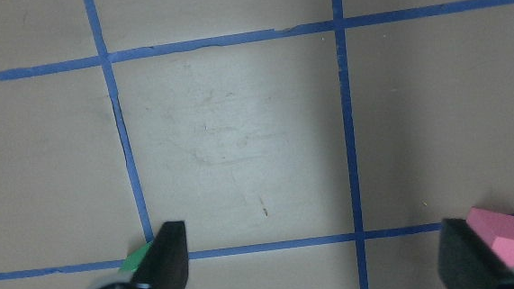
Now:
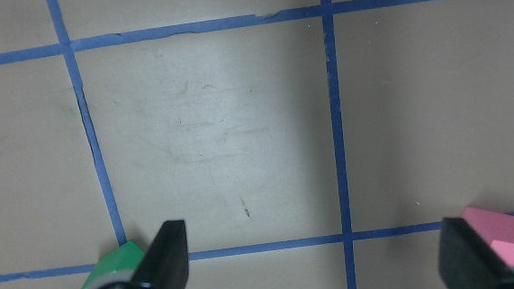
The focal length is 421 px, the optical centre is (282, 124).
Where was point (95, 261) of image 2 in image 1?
[124, 257]
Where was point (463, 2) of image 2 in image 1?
[464, 16]
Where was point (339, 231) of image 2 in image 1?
[351, 230]
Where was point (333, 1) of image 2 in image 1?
[345, 16]
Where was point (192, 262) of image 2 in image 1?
[212, 259]
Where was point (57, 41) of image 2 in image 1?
[96, 54]
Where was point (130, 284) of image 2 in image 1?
on the gripper
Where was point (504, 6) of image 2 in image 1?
[502, 20]
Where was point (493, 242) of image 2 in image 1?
[495, 242]
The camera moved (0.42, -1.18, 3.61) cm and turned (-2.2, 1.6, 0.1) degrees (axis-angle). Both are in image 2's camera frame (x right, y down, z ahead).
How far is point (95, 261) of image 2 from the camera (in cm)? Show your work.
Match in image 1: (124, 257)
Lens distortion: small
With the camera's turn undone = (124, 257) rotated by (2.2, -1.6, -0.1) degrees = (113, 241)
Parallax in y = 241 − 261 = -20 px
Pixels from centre = 241 − 124 = 117 px
Depth = (focal length × move down − pixels from centre × move ahead) ÷ parallax = (421 × (-1.18) − 117 × 3.61) ÷ (-20) = (-496.78 − 422.37) ÷ (-20) = -919.15 ÷ (-20) = 46.0 cm
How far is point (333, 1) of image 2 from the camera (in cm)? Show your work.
Match in image 1: (345, 16)
Lens distortion: small
With the camera's turn undone = (345, 16) rotated by (2.2, -1.6, -0.1) degrees = (333, -1)
Parallax in y = -1 − 1 = -2 px, too small to triangulate
Depth ≈ 37.6 cm
